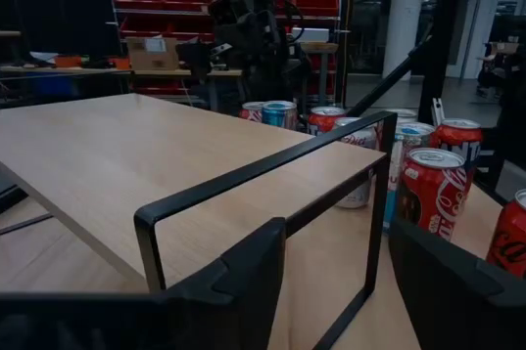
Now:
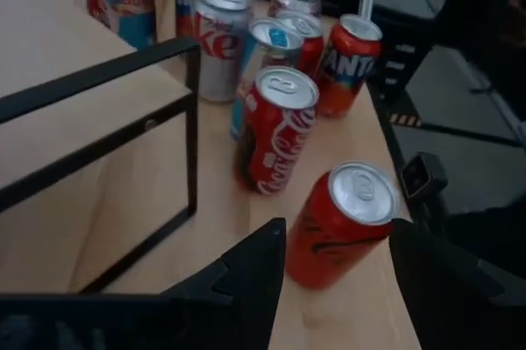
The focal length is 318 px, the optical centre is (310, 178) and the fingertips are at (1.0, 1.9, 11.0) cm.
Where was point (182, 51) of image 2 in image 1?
[380, 119]
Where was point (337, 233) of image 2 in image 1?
out of view
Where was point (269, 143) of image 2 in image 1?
[434, 204]
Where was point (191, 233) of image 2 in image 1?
[372, 314]
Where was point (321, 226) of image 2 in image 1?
out of view
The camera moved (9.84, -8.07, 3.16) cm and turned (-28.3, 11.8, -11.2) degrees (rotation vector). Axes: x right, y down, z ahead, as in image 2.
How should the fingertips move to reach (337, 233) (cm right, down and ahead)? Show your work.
Same point in image 1: out of view, so can't triangulate
Estimated depth ≈ 21.3 cm
Right of the camera = (x - centre x) · depth / focal length = (337 - 310) · 21.3 / 318 = 1.8 cm
Down from the camera = (y - centre y) · depth / focal length = (233 - 178) · 21.3 / 318 = 3.7 cm
Offset = (right, down, depth) - fingertips = (1.8, 3.7, 21.3) - (1.0, 1.9, 11.0) = (0.8, 1.8, 10.3) cm
Is that point where the fingertips would close? no
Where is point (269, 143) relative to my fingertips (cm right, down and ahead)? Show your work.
Same point in image 1: (434, 204)
Lens distortion: small
With the camera's turn undone = (434, 204) rotated by (28.3, -11.8, 11.2) degrees = (377, 61)
Disparity in x = 377 - 269 = 108 px
Pixels from centre = 377 - 310 = 67 px
Depth = (focal length · move right - pixels from centre · move ahead) / disparity = (318 · 9.84 - 67 · 3.16) / 108 = (3129.12 - 211.72) / 108 = 2917.4 / 108 = 27.0 cm
Right of the camera = (x - centre x) · depth / focal length = (269 - 310) · 27.0 / 318 = -3.5 cm
Down from the camera = (y - centre y) · depth / focal length = (143 - 178) · 27.0 / 318 = -3.0 cm
Offset = (right, down, depth) - fingertips = (-3.5, -3.0, 27.0) - (1.0, 1.9, 11.0) = (-4.5, -4.9, 16.0) cm
Is that point where the fingertips would close? no
